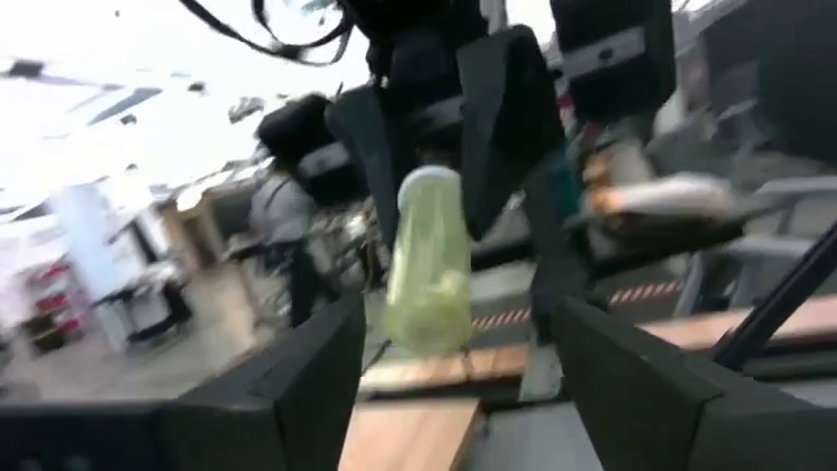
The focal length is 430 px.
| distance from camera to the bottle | 11.6 centimeters. |
